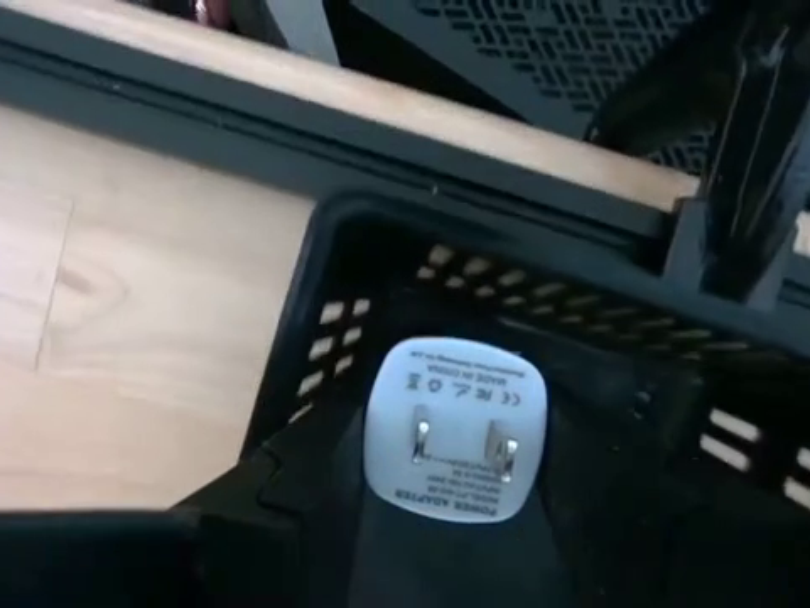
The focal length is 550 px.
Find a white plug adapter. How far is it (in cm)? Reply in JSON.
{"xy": [454, 428], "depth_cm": 9.1}
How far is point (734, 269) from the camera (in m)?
0.104
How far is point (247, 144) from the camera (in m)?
0.121
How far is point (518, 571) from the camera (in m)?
0.147
